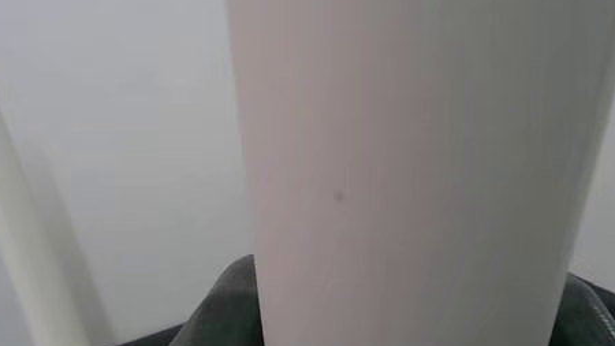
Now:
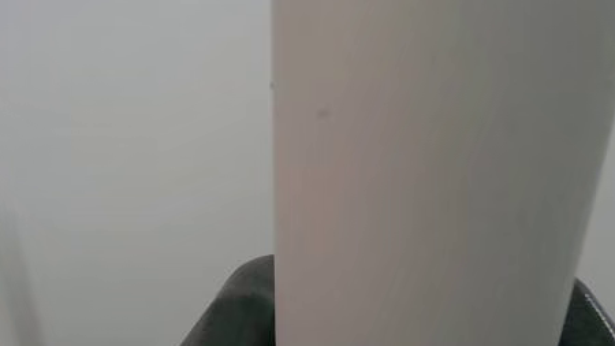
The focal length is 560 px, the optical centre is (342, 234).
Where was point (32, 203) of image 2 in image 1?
[55, 130]
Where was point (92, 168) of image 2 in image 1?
[110, 88]
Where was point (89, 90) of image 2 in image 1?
[94, 2]
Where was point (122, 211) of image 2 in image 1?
[147, 131]
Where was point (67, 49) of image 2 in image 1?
out of view
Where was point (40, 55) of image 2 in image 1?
out of view
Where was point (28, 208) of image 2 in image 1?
[52, 136]
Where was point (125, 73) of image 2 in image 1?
out of view
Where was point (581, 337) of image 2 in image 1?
on the gripper
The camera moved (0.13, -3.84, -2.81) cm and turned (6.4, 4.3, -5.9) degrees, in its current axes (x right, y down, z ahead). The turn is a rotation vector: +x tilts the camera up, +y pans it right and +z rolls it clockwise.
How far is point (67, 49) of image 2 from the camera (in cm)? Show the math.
In image 1: out of view, so can't triangulate
Estimated depth ≈ 49.7 cm
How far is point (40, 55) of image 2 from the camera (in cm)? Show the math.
In image 1: out of view, so can't triangulate
Estimated depth ≈ 48.9 cm
